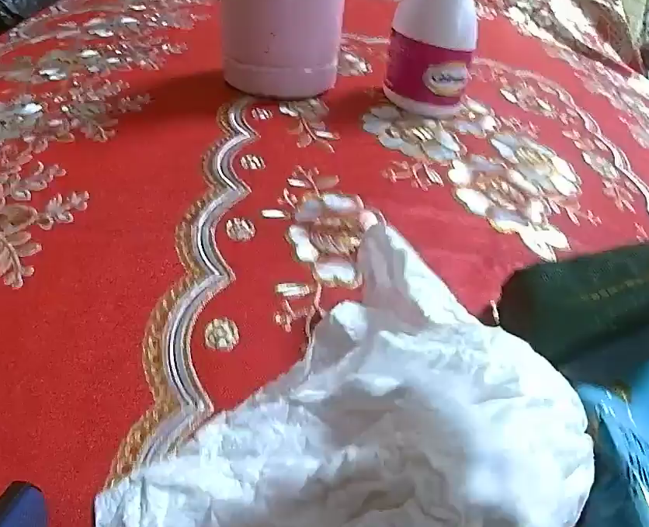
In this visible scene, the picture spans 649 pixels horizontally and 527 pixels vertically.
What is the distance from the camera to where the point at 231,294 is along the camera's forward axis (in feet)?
0.51

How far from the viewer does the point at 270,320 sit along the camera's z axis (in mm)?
148

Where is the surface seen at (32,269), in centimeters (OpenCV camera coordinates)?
(-10.5, -0.2, 15.2)

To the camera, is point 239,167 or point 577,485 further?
point 239,167

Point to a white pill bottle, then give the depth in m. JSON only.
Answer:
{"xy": [434, 32], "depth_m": 0.239}

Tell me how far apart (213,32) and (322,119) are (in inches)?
7.38

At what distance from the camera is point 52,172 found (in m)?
0.20

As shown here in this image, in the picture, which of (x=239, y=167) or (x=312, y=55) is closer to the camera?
(x=239, y=167)

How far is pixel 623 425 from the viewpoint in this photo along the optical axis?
0.348 feet

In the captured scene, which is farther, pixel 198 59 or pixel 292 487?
pixel 198 59

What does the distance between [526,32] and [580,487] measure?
642 millimetres

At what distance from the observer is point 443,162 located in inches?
9.30

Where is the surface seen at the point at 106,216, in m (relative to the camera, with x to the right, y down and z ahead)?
(-0.085, -0.021, 0.177)

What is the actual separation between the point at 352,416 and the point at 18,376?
0.334ft

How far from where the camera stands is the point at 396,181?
0.21 metres

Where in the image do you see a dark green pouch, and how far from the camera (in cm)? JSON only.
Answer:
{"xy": [612, 303], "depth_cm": 12.1}

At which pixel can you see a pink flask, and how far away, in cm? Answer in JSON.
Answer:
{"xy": [282, 1], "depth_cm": 22.6}

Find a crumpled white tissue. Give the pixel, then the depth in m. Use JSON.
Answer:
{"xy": [356, 474], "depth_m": 0.083}

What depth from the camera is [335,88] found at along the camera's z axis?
29.0 cm

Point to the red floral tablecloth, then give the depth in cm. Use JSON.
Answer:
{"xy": [22, 334], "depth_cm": 13.2}

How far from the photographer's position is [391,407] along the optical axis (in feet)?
0.30

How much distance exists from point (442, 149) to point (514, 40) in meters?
0.37
